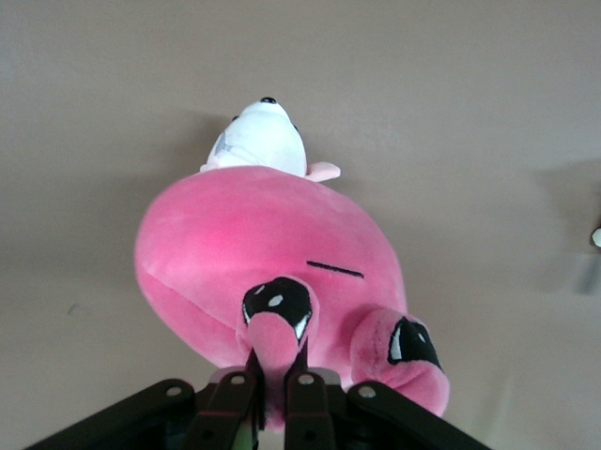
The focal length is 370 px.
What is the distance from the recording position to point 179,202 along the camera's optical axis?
205mm

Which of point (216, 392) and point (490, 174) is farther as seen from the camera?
point (490, 174)

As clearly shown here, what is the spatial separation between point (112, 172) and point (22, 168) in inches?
3.90

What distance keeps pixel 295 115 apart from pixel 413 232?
0.902ft

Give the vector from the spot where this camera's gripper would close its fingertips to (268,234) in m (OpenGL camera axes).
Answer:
(-0.008, 0.059, -0.024)

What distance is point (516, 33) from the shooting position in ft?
1.910

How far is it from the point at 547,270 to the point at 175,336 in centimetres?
70.0

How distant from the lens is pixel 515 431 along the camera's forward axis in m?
0.794

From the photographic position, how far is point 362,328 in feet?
0.562

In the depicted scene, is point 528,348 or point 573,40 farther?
point 528,348

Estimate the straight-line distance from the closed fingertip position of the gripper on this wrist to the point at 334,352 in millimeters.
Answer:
27

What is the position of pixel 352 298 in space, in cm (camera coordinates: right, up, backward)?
(2.4, -3.5, -18.1)

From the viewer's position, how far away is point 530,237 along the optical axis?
2.236 feet

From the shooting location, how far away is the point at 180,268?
0.189m

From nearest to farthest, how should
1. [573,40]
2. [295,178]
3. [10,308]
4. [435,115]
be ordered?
[295,178] < [10,308] < [435,115] < [573,40]

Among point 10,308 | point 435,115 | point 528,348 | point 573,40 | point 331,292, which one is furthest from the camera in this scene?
point 528,348

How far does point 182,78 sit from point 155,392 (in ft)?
1.453

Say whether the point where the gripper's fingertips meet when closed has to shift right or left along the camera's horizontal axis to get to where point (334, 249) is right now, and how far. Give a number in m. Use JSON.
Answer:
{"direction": "right", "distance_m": 0.027}

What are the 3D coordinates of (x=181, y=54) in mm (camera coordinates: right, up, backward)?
(-154, 221, -457)

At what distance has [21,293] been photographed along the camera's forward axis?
1.531 feet

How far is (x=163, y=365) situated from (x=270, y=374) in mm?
480

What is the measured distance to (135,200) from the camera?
48.0 centimetres

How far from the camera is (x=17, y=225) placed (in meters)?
0.449

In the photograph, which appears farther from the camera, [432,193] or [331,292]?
[432,193]

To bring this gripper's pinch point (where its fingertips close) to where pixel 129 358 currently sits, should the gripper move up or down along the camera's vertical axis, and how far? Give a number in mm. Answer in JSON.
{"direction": "down", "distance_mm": 126}

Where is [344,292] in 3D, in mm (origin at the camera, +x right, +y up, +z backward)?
(20, -31, -180)

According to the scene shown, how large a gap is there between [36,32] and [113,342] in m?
0.401
